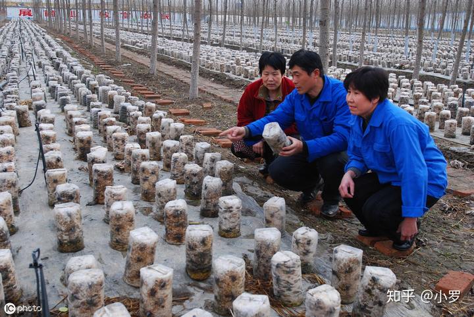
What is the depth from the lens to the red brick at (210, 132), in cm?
579.7
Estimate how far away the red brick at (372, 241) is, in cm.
308.8
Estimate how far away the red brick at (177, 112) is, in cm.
695.3
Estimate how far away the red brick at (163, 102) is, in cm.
783.4
